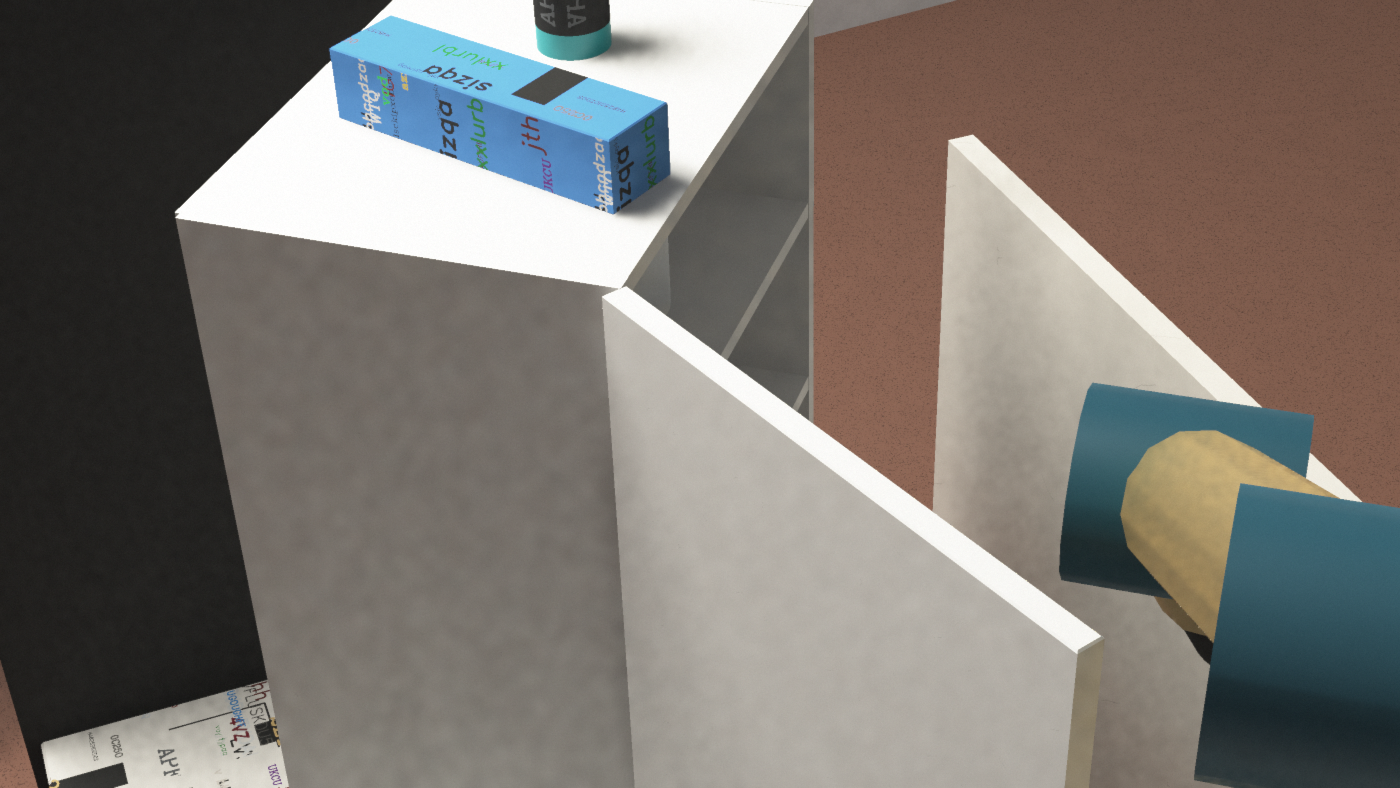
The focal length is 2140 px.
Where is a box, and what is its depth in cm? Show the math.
Location: (503, 112)
Edges: (482, 167), (517, 55)
Span in pixels = sqrt((517 - 482)^2 + (167 - 55)^2) = 117 px
Real span ≈ 6.2 cm
Depth = focal length * real span / span in pixels = 2140 * 6.2 / 117 = 113.4 cm
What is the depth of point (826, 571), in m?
0.920
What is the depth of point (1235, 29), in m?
3.735
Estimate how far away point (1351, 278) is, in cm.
307.7
